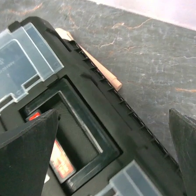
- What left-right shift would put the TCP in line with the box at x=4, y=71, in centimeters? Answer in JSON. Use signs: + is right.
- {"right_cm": -15.6}
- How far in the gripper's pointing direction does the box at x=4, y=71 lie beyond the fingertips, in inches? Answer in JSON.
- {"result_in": 4.4}
